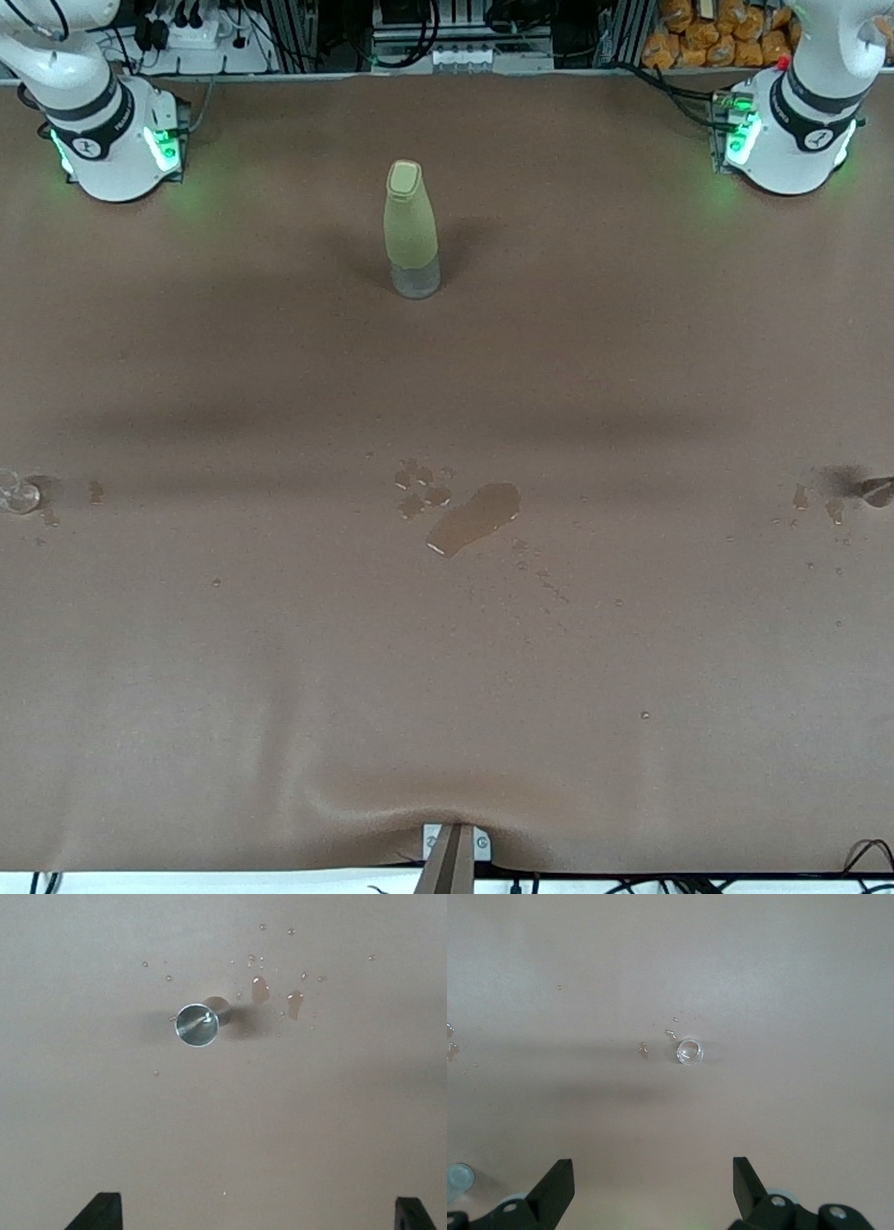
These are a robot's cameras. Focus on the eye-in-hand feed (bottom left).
| depth at the metal cup near (196, 1025) | 20.8 inches |
| point (229, 1203) depth (from camera) | 27.1 inches |
| sensor-to-point (313, 925) distance | 22.8 inches |
| camera depth of point (303, 1040) | 24.2 inches |
| viewer distance to point (235, 914) | 23.3 inches |
| lens-to-point (171, 1132) distance | 26.6 inches |
